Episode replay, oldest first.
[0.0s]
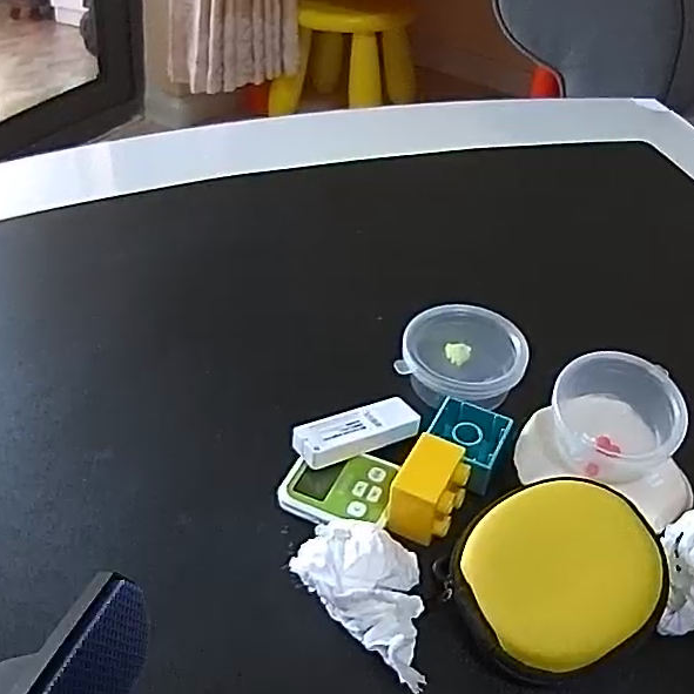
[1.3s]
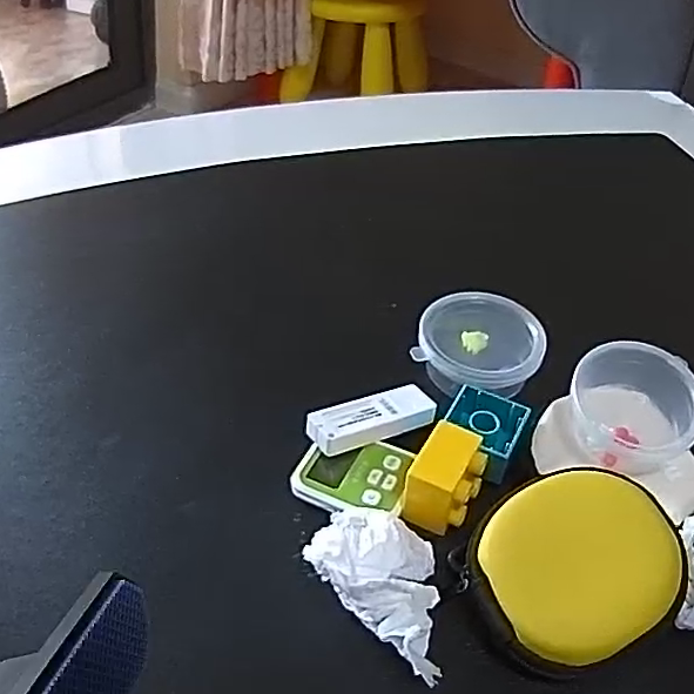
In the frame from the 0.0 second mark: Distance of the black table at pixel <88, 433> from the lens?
30.8 centimeters.
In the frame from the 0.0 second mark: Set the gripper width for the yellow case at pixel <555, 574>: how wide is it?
7.6 centimeters.
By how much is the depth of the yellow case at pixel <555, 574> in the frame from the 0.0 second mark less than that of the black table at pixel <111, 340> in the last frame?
9.4 centimeters.
